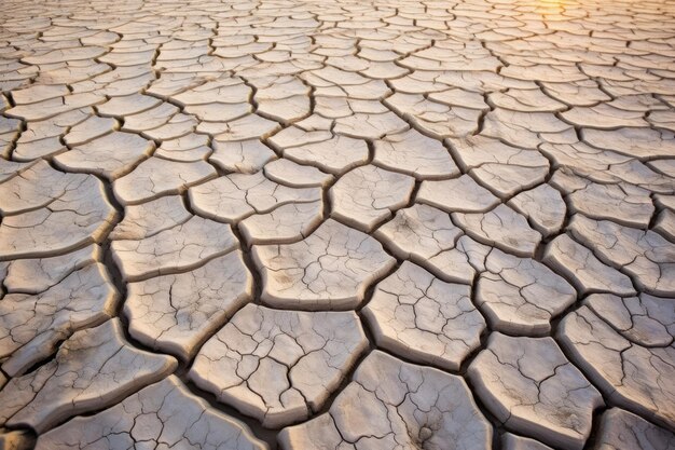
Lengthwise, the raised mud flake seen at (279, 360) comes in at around 25 cm.
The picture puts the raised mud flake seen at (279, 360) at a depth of 71 cm.
